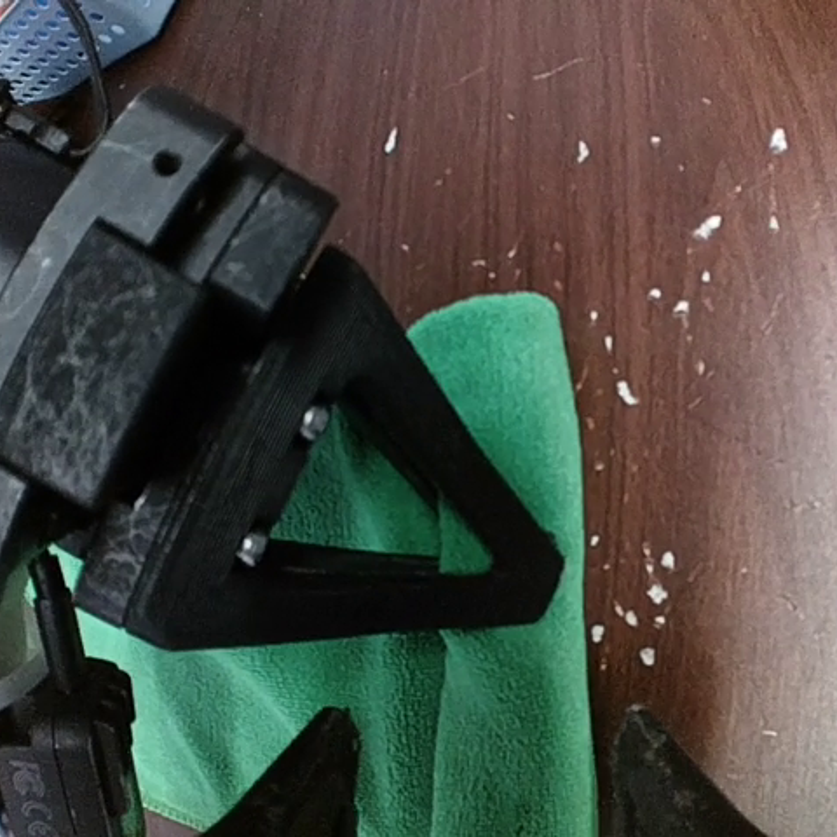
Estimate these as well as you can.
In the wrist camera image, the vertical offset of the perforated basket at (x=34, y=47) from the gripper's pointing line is 209 mm up.
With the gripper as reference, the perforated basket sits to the left.
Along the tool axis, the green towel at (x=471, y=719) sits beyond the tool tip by 20 mm.
